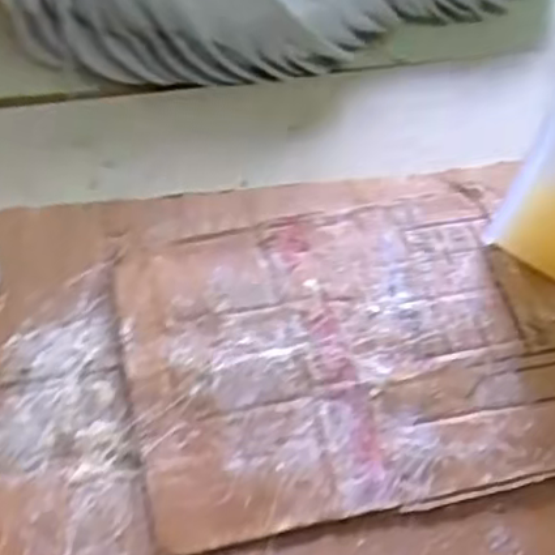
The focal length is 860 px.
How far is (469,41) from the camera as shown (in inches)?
37.52

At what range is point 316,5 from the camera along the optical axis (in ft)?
2.803

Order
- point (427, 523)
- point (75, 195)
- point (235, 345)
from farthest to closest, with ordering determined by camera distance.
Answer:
point (75, 195) > point (235, 345) > point (427, 523)

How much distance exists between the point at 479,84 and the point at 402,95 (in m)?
0.085

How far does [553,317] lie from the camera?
0.697 meters

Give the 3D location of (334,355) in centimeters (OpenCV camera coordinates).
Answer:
(4.4, 6.0, 66.1)

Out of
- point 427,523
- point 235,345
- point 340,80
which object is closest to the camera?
point 427,523

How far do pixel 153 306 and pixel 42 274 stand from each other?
0.328 ft

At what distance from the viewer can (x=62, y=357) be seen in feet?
2.171

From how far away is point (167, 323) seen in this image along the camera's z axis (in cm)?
67.2

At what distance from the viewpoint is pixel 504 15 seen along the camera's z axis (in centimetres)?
95.3

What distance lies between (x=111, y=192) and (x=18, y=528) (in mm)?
333

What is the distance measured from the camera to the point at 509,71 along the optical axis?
882 millimetres

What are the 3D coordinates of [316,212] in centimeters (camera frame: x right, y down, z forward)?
(3.3, -5.6, 73.7)

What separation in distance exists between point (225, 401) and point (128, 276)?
135 mm

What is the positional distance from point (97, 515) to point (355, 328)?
0.240 metres

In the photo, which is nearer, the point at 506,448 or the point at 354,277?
the point at 506,448

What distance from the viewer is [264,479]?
1.996 ft

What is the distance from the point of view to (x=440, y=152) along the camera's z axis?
0.864 m

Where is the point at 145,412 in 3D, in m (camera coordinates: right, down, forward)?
(-0.099, 0.100, 0.636)

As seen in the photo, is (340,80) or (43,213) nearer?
(43,213)

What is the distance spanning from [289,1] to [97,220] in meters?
0.296

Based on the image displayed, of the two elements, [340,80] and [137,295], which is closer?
[137,295]
